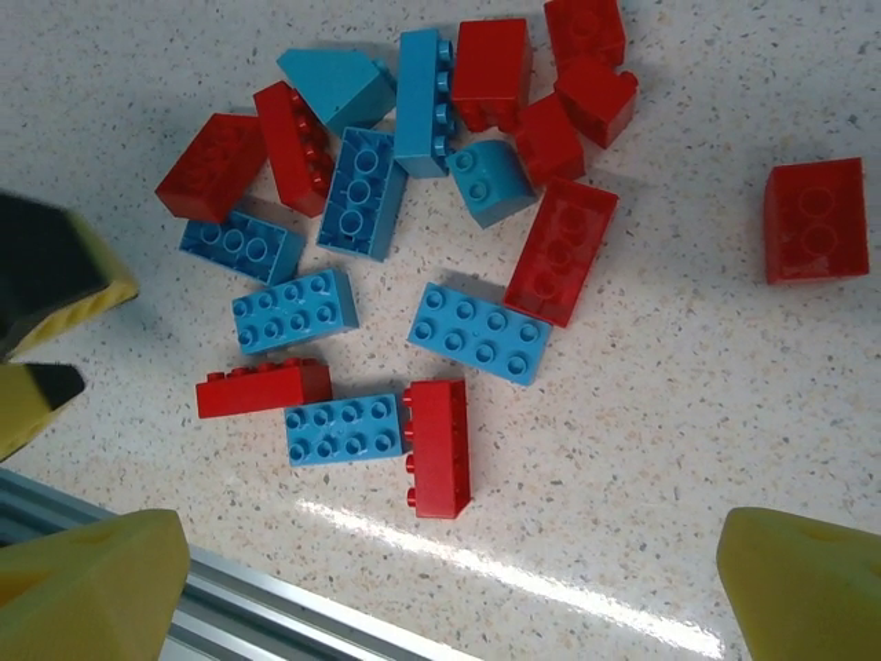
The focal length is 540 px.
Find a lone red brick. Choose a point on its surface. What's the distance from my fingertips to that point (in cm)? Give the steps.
Where the fingertips would meet: at (450, 536), depth ≈ 9.3 cm
Lone red brick: at (816, 221), depth ≈ 21.9 cm
Forward = object depth − fingertip depth = 21.9 − 9.3 = 12.6 cm
Right of the fingertips ≈ 15.2 cm
Down from the fingertips ≈ -8.2 cm
Total distance = √(forward² + right² + down²) = √(12.6² + 15.2² + (-8.2)²) = 21.4 cm
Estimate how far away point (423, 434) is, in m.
0.251
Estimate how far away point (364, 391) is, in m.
0.293
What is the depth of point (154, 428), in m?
0.329
